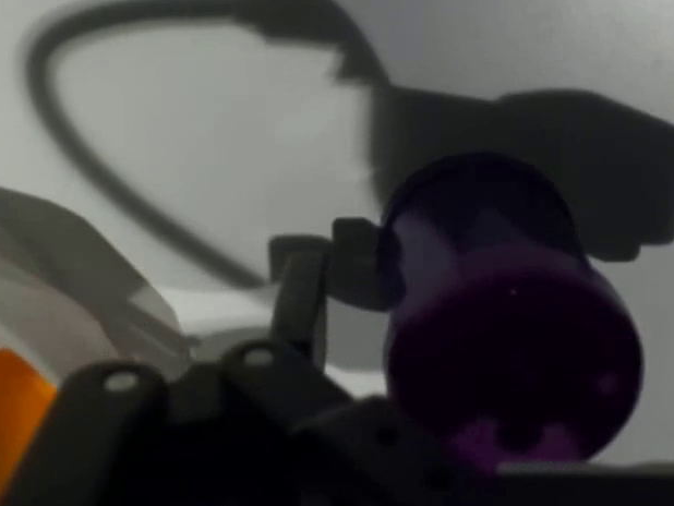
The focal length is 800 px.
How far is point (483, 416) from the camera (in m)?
0.138
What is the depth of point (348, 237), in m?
0.189
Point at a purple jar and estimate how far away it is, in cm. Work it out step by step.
Position in the image: (507, 305)
Edge pixels: (389, 319), (620, 298)
Span in pixels = √((620 - 389)² + (319 - 298)²) = 232 px
True span ≈ 3.9 cm
Distance = focal length · true span / span in pixels = 800 · 3.9 / 232 = 13.4 cm
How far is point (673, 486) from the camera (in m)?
0.094
